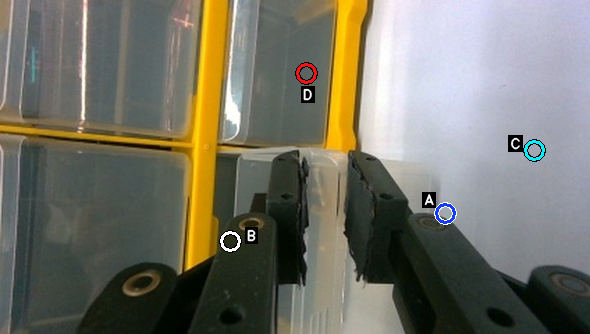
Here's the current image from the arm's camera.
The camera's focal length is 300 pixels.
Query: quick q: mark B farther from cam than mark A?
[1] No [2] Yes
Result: [1] No
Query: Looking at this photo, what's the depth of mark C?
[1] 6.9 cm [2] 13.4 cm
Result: [2] 13.4 cm
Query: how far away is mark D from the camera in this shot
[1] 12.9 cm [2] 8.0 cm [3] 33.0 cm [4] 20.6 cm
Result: [4] 20.6 cm
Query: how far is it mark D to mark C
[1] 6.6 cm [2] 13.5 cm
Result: [2] 13.5 cm
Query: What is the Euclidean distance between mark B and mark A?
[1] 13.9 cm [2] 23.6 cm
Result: [1] 13.9 cm
